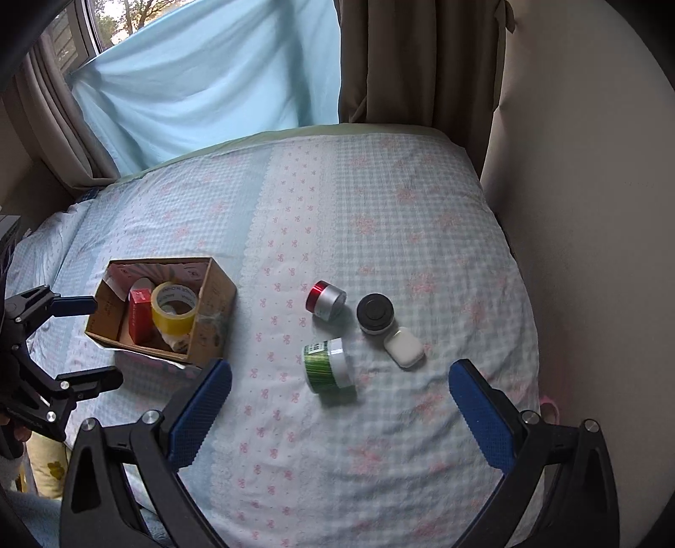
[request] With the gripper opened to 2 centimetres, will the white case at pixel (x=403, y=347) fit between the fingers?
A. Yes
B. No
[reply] B
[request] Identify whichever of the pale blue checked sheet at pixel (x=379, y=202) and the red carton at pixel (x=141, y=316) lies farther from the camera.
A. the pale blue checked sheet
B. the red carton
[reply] A
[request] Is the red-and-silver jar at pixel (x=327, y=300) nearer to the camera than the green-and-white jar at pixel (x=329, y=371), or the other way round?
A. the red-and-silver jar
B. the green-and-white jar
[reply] B
